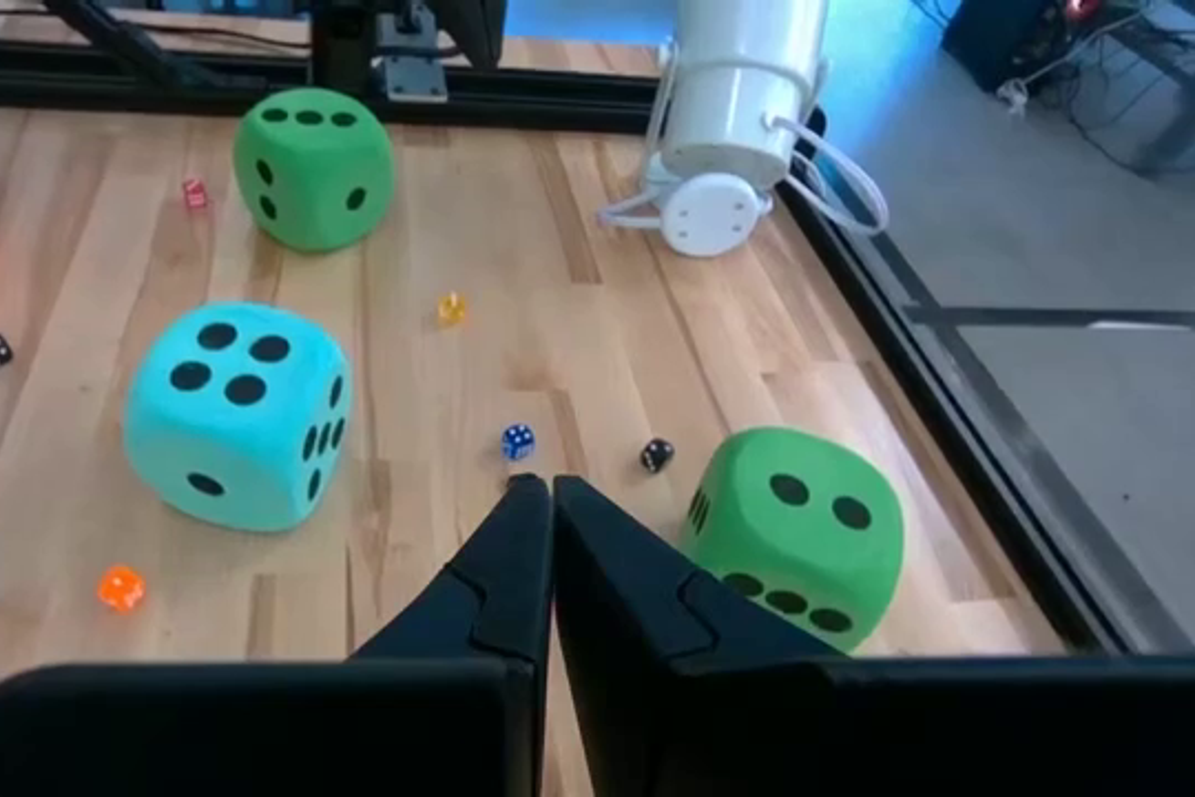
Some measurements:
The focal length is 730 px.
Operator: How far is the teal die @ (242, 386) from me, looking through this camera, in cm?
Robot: 30.9 centimetres
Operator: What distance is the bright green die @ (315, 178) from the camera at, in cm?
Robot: 44.6 centimetres
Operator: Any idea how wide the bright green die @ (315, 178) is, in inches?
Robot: 4.0 inches
